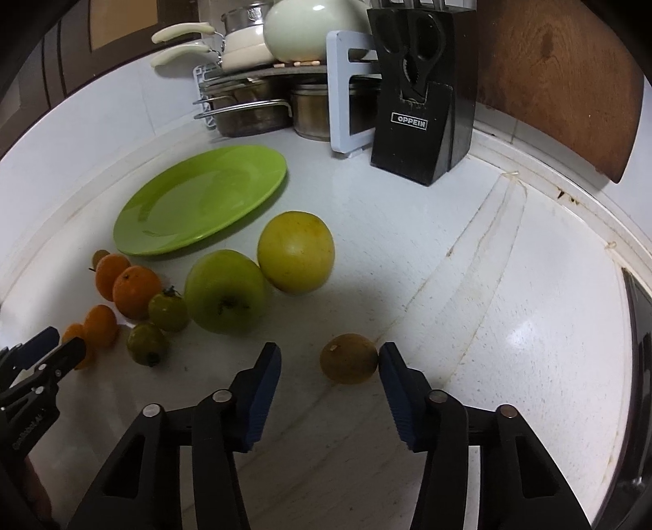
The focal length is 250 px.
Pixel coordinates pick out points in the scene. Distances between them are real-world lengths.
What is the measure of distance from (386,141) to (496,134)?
0.719 feet

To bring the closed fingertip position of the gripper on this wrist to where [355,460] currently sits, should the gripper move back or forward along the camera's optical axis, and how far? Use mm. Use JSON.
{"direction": "back", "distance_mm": 28}

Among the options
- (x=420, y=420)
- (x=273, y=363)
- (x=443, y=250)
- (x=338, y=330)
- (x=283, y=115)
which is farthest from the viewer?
(x=283, y=115)

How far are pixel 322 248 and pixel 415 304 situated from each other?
7.2cm

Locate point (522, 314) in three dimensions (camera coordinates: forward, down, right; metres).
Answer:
(0.148, 0.026, 0.146)

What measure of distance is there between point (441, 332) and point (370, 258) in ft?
0.248

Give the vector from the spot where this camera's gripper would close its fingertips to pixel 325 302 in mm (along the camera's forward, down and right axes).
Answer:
(34, -22, -4)

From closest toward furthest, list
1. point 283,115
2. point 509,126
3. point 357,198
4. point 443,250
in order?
point 443,250
point 357,198
point 509,126
point 283,115

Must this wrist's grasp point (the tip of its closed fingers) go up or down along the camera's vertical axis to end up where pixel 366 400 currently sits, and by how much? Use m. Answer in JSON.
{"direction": "down", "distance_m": 0.028}

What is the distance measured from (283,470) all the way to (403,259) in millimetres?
161

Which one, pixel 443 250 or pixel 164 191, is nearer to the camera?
pixel 443 250

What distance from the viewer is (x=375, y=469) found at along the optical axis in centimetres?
9.8

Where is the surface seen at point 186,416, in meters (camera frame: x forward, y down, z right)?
(0.066, 0.047, -0.049)

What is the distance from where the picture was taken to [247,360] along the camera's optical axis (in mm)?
138

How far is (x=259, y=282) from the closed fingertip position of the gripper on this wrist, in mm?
53

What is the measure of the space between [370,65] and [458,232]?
227 millimetres

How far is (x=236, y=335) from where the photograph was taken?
149mm

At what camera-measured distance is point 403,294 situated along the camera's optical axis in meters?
0.165

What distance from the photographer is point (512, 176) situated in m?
0.291

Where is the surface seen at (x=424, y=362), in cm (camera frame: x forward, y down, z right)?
(13.4, 4.8, 5.5)

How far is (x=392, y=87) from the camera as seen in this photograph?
20.5 cm

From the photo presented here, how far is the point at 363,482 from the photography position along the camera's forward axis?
0.094 meters

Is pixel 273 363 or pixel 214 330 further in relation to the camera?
pixel 214 330

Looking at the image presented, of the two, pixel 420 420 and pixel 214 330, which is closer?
pixel 420 420

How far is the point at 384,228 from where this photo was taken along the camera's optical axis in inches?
8.21

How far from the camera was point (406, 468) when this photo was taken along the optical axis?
9.6 centimetres

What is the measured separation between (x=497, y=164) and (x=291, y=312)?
1.268 feet
